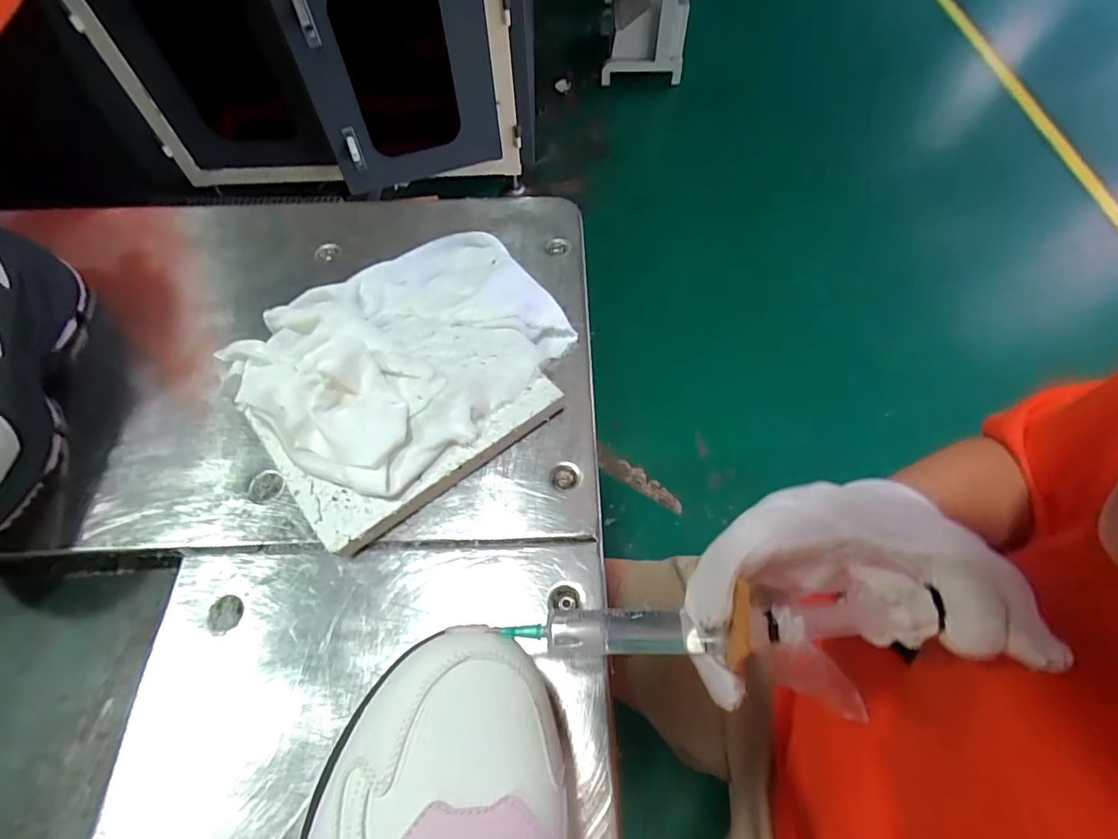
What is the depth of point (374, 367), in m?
0.318
